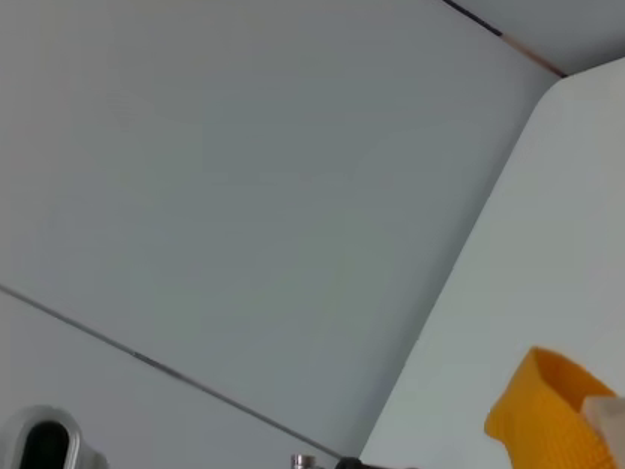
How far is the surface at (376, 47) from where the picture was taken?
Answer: About 32.7 inches.
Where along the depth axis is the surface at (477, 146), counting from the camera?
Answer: About 33.8 inches.
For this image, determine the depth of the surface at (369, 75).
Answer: About 32.7 inches.
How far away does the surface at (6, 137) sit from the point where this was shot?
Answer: About 29.4 inches.
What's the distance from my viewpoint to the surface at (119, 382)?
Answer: About 30.3 inches.
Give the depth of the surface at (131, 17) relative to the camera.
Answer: About 30.4 inches.
